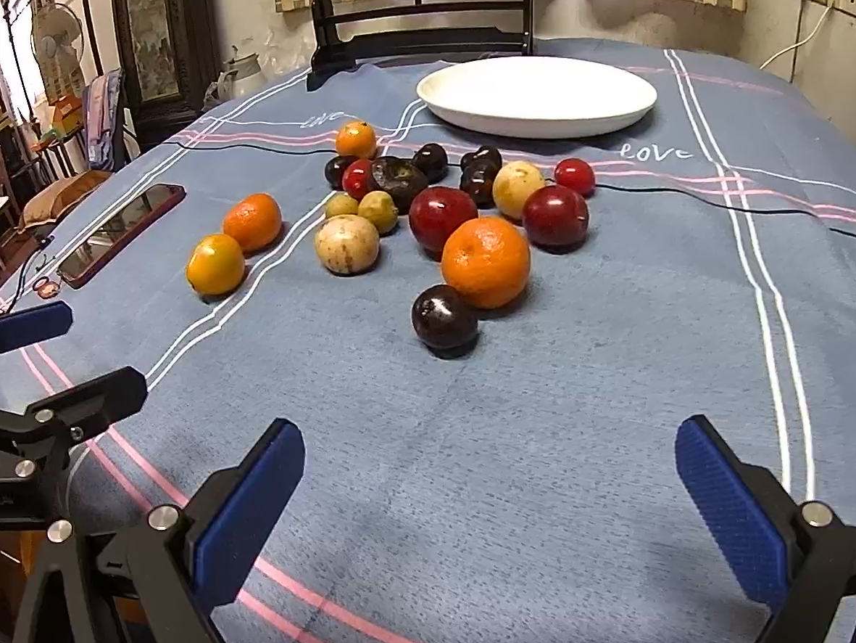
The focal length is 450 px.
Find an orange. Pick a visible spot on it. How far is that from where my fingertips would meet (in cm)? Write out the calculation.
Where the fingertips would meet: at (496, 417), depth ≈ 12.9 cm
Orange: at (488, 254), depth ≈ 21.0 cm
Forward = object depth - fingertip depth = 21.0 - 12.9 = 8.1 cm
Right of the fingertips ≈ -0.3 cm
Down from the fingertips ≈ -5.5 cm
Distance = √(forward² + right² + down²) = √(8.1² + (-0.3)² + (-5.5)²) = 9.8 cm
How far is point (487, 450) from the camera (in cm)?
16.7
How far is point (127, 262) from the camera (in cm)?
28.8
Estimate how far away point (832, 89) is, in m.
0.920
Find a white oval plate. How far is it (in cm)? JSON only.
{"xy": [516, 96], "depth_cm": 48.0}
